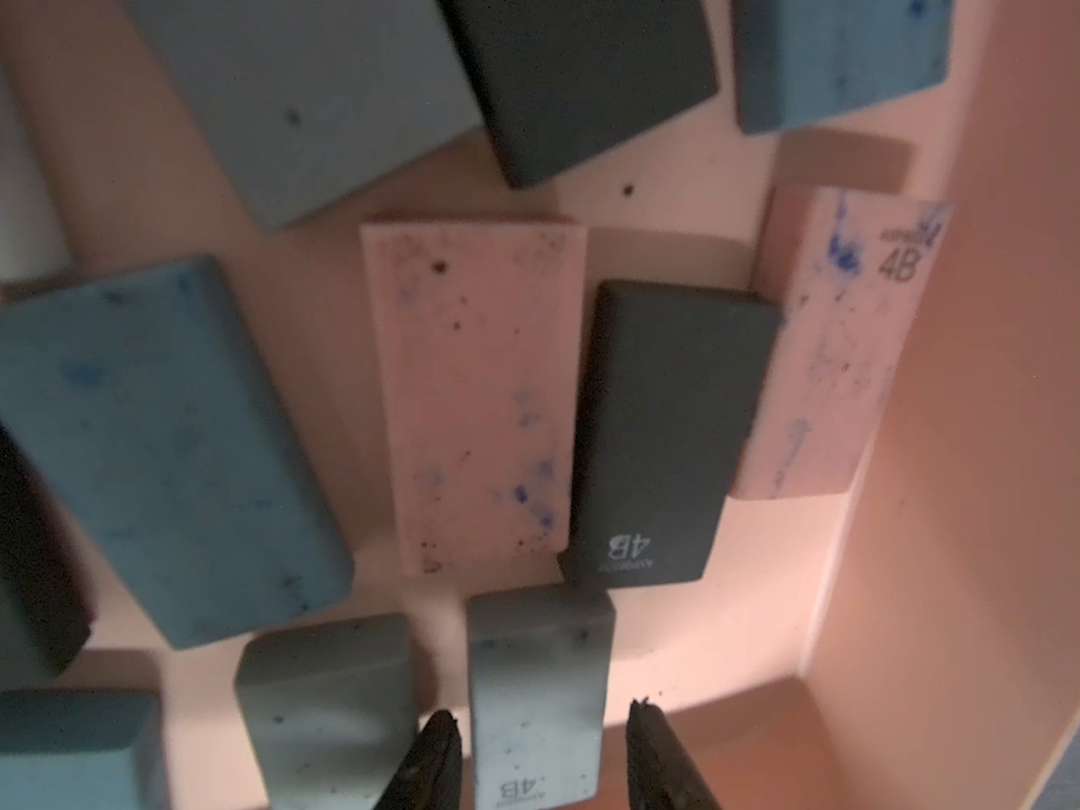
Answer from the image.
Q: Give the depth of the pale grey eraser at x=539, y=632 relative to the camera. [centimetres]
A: 8 centimetres
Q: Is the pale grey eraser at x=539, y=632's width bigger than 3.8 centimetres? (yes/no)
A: No
